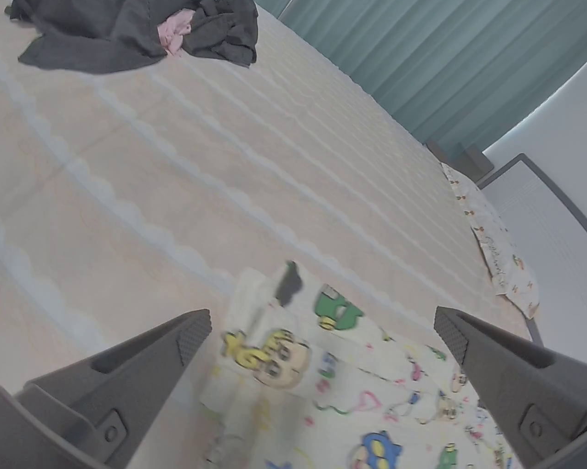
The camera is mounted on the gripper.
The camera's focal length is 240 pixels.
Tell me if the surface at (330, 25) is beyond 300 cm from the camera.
Nope.
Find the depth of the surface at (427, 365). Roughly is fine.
Depth: 24 cm.
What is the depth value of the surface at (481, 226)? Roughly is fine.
The depth is 73 cm.
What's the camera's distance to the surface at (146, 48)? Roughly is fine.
Around 22 cm.
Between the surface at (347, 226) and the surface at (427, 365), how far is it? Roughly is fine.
About 19 cm.
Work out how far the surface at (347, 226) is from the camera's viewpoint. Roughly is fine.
I'd estimate 30 cm.
